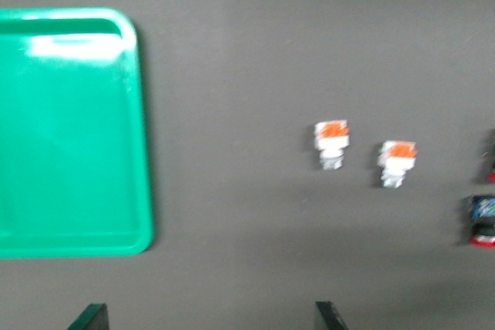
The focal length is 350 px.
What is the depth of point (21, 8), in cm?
45.2
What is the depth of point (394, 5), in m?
0.456
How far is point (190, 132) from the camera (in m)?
0.498
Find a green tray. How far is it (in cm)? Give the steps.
Position in the image: (50, 134)
Edge pixels: (44, 9), (49, 257)
Apparent size = √((49 - 44)² + (257 - 9)²) = 248 px
True size ≈ 33.6 cm
Depth = focal length · true size / apparent size = 350 · 33.6 / 248 = 47.4 cm
